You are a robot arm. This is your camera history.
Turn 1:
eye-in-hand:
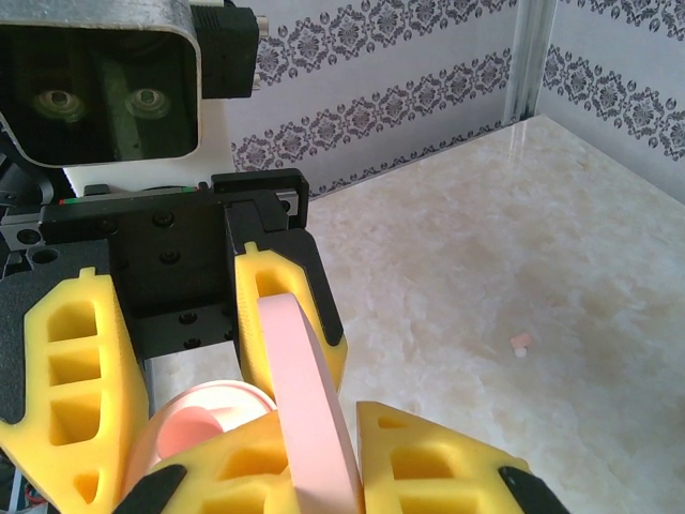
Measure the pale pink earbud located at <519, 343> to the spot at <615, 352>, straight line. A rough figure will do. ~9 cm
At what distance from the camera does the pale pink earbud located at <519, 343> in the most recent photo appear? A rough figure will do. ~45 cm
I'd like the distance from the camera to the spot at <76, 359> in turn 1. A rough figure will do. ~10 cm
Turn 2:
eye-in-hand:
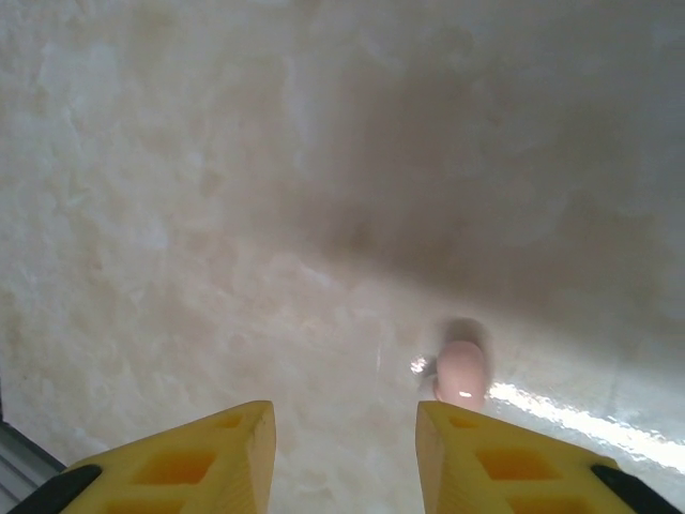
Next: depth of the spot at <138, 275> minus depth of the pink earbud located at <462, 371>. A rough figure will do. ~8 cm
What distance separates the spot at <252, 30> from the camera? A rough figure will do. ~15 cm
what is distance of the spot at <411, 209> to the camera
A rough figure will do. ~14 cm
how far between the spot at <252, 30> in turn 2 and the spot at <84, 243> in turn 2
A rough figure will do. ~15 cm
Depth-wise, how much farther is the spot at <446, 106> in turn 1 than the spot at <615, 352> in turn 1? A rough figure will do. ~30 cm
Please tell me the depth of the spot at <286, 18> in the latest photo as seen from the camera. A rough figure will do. ~15 cm
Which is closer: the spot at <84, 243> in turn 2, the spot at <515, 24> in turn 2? the spot at <515, 24> in turn 2
